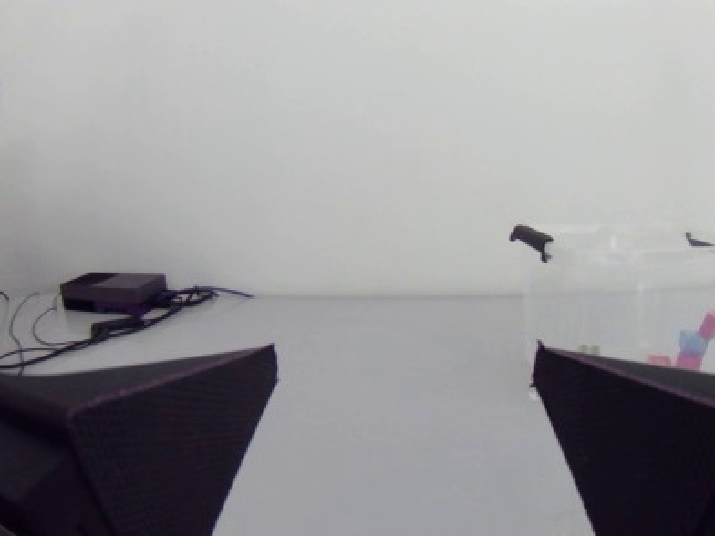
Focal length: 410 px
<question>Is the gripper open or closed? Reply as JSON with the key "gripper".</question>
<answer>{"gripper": "open"}</answer>
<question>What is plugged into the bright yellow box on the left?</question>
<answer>The box on the left is dark, not yellow.</answer>
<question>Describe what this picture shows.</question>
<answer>Two dark gripper fingers reach over a pale surface against a white wall, with a dark box and black cables on the left and a clear bin holding a few colourful pieces on the right.</answer>
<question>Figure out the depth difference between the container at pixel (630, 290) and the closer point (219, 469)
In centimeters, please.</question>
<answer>26.9</answer>
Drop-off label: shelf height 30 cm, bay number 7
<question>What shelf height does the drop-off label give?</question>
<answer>The label gives a shelf height of 30 cm.</answer>
